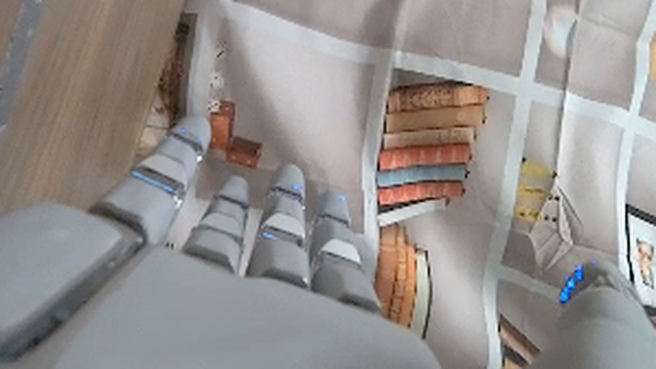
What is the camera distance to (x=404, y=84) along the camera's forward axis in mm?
525

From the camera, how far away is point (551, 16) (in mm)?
531

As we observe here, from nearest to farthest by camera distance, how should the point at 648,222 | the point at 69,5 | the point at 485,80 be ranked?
the point at 69,5 < the point at 485,80 < the point at 648,222

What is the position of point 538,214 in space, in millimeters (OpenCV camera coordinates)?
(228, 28, 526)

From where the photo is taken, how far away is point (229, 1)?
0.490 meters

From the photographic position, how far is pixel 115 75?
0.360 metres

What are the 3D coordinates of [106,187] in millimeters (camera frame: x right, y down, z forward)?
(-191, 2, 421)

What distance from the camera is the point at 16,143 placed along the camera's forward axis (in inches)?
9.98

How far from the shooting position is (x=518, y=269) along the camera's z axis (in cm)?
54.9

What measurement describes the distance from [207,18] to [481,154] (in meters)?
0.316

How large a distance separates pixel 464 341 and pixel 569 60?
30.9 centimetres

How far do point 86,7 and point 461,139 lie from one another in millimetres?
378

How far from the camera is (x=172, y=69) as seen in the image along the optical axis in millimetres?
490

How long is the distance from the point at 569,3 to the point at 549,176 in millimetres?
181

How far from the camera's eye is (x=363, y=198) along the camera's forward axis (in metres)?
0.525

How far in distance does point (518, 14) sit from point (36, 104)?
47.4 centimetres

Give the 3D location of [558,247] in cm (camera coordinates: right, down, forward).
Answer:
(24.9, 6.1, 52.8)

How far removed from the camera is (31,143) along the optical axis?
26.9 cm

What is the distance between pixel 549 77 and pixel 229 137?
0.349 m

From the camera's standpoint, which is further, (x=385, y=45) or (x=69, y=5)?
(x=385, y=45)

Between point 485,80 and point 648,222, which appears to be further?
point 648,222

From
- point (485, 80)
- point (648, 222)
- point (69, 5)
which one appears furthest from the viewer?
point (648, 222)
